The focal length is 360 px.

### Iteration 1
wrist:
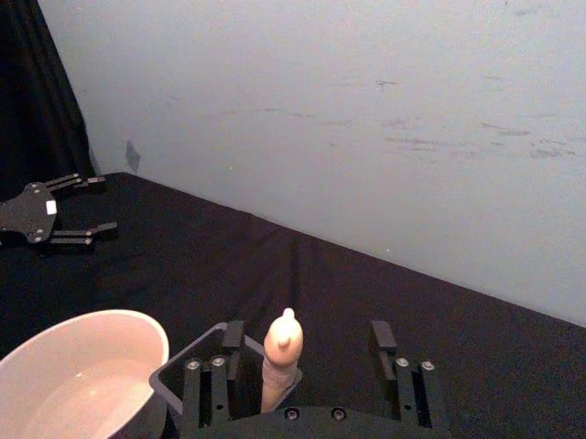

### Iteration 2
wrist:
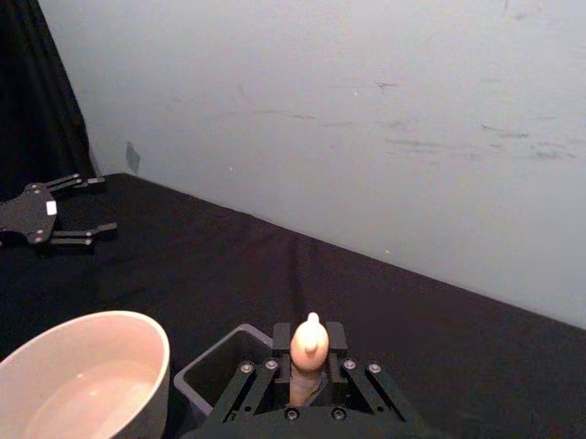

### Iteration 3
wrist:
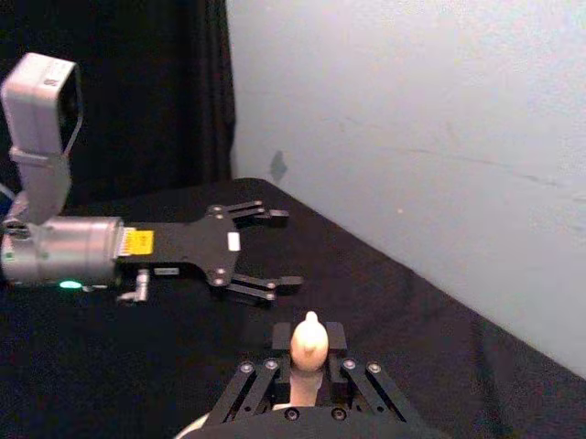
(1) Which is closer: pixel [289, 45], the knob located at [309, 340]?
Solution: The knob located at [309, 340]
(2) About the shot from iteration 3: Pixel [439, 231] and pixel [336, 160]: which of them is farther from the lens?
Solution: Pixel [336, 160]
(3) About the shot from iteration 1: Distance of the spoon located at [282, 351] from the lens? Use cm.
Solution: 15.1 cm
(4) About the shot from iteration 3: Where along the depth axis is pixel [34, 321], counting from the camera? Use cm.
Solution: 39.0 cm
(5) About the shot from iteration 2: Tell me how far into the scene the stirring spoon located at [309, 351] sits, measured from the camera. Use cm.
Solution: 14.2 cm
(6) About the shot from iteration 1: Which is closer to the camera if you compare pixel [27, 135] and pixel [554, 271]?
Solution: Pixel [554, 271]
